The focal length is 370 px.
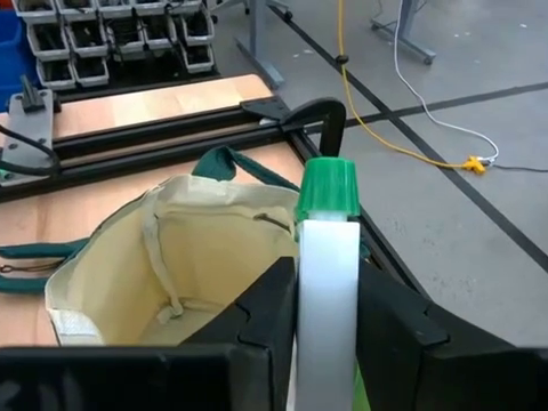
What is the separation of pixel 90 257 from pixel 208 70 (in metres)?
2.012

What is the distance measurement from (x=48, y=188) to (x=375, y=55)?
2.685 metres

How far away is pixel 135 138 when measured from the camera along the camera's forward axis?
463mm

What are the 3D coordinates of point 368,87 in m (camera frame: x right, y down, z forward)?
(0.604, -0.756, 2.340)

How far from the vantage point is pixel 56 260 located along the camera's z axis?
346mm

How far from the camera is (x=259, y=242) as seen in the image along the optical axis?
25.6 cm

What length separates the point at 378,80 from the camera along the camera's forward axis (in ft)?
7.916

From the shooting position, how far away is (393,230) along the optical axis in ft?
4.980

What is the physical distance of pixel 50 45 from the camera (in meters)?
1.741

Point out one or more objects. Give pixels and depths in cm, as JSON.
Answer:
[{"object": "green nozzle cap", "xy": [325, 188], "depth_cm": 9.3}]

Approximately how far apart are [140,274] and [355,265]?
0.206m

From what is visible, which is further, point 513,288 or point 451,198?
point 451,198

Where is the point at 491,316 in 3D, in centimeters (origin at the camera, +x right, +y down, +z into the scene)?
(75.8, 38.8, 125.3)

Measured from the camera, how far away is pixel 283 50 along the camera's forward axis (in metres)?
2.666

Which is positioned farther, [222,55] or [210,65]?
[222,55]

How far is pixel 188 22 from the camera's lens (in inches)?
74.23

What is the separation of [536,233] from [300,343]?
1.817 m

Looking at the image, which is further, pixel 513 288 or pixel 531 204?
pixel 531 204
